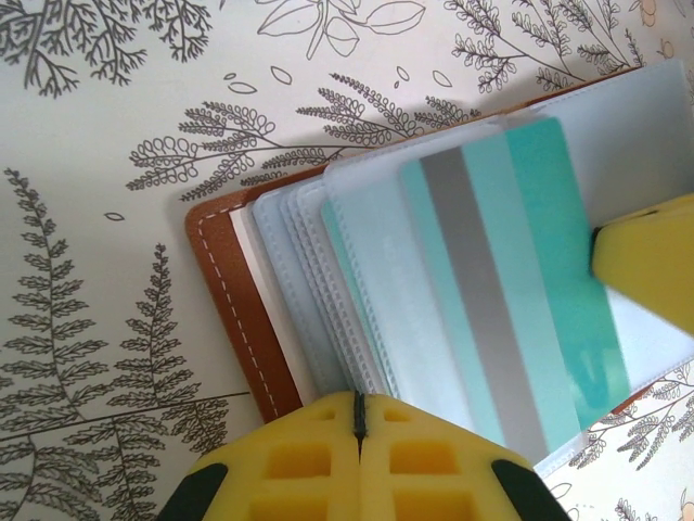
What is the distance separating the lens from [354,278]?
9.1 cm

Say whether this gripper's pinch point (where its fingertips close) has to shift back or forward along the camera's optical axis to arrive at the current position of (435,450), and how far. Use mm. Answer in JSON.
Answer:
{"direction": "back", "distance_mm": 23}

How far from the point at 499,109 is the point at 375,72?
4.3cm

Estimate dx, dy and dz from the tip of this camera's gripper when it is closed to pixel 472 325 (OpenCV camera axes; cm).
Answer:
(2.8, -1.9, 1.0)

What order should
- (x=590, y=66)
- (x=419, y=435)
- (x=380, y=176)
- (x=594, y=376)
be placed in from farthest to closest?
1. (x=590, y=66)
2. (x=594, y=376)
3. (x=380, y=176)
4. (x=419, y=435)

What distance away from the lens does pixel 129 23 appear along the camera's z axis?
0.086m

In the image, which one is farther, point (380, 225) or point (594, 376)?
point (594, 376)

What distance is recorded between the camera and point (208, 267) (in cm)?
8.9

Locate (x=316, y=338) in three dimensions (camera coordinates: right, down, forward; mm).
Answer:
(-8, 17, 96)

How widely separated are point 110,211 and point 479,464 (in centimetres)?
8.1

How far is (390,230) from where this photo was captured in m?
0.095

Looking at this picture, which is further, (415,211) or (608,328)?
(608,328)

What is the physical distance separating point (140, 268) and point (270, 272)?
1.03 inches

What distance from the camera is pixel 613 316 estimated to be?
0.124m

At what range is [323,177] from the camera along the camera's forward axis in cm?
9.0

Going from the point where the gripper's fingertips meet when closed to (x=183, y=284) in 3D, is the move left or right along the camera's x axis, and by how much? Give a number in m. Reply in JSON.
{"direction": "left", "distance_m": 0.037}

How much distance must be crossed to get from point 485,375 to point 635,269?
0.156 feet

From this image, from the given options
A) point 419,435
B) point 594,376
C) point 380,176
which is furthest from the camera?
point 594,376

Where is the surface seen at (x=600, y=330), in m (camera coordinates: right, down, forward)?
(0.072, 0.020, 0.121)

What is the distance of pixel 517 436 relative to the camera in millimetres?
109

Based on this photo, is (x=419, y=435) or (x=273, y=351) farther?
(x=273, y=351)

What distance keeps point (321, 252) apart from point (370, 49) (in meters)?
0.059

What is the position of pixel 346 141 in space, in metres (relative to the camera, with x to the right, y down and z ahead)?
(-0.001, -0.030, 0.106)

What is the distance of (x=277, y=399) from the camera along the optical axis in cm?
9.4

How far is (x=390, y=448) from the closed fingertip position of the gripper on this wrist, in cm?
2.5

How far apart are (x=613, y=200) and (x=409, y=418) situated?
9.4cm

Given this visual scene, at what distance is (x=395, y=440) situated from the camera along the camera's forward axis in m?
0.071
